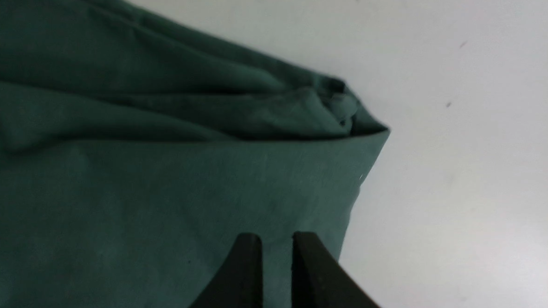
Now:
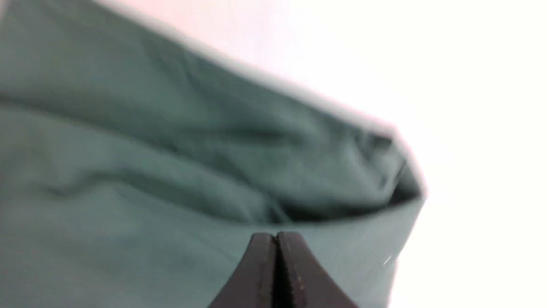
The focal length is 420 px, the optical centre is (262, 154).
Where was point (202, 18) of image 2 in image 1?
out of view
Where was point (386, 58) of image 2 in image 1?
out of view
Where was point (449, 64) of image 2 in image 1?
out of view
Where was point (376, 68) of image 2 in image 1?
out of view
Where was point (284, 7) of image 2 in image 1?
out of view
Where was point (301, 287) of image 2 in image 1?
on the gripper
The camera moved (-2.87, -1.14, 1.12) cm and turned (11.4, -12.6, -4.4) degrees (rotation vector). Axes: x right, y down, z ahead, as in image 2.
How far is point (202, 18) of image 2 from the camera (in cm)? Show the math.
In image 1: out of view, so can't triangulate
Depth by eye ≈ 31.3 cm
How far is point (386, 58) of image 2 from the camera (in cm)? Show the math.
In image 1: out of view, so can't triangulate
Depth by eye ≈ 29.8 cm
